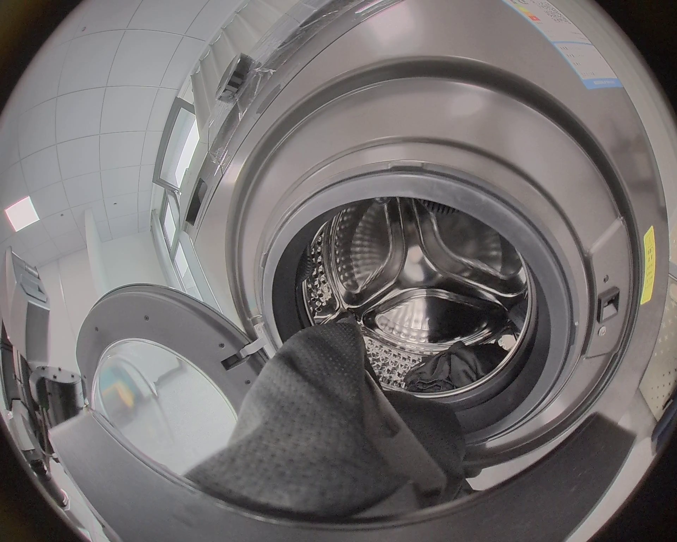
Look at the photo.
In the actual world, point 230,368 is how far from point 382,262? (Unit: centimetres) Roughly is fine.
The distance is about 38 cm.

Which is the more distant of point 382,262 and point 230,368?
It would be point 382,262.

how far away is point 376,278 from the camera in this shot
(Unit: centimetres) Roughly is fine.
Estimated at 46 cm.

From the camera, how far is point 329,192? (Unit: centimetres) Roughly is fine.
It's 13 cm away.

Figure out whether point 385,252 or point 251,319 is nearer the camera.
Point 251,319 is in front.

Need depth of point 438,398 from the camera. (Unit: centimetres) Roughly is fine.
Somewhere near 22 cm.

